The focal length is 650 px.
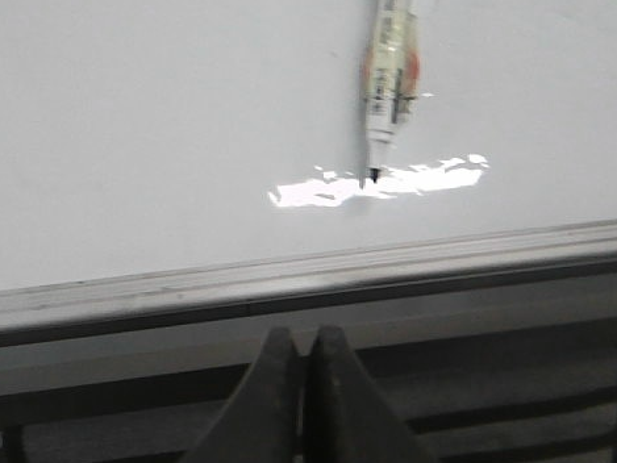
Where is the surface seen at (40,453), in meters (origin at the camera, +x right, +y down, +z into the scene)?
(-0.162, 0.133, 0.404)

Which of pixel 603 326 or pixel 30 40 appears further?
pixel 603 326

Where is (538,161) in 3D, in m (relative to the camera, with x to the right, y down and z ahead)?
(0.123, -0.038, 0.347)

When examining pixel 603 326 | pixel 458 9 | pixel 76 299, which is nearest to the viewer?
pixel 76 299

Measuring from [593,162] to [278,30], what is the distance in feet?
0.600

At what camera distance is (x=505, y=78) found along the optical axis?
34.7 centimetres

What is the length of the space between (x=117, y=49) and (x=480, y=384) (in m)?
0.301

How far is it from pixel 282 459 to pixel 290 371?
0.069ft

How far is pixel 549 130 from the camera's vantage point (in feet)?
1.142

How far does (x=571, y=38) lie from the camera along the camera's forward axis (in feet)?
1.150

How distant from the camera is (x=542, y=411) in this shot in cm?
44.1

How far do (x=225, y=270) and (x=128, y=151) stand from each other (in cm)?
7.7

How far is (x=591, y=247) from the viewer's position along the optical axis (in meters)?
0.345

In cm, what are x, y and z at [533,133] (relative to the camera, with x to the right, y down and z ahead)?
(12.1, -5.3, 34.7)

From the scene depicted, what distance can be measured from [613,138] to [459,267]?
0.111m

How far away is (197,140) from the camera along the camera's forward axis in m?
0.328

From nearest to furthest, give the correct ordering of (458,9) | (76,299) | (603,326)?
1. (76,299)
2. (458,9)
3. (603,326)

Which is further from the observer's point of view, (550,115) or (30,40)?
(550,115)

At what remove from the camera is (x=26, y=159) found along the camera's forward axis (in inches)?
12.58

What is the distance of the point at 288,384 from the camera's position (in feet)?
0.303

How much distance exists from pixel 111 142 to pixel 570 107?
243 millimetres

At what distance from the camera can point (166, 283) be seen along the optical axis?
12.79 inches
